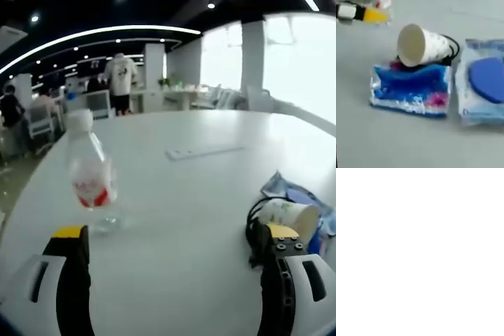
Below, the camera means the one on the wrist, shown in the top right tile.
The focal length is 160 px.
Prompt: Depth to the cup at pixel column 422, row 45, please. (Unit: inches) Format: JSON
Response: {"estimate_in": 10}

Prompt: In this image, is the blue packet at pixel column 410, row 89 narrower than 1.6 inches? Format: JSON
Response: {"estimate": false}

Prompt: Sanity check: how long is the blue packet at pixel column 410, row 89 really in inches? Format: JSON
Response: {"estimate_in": 5}

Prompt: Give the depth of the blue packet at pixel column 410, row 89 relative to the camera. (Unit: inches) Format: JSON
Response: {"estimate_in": 10}

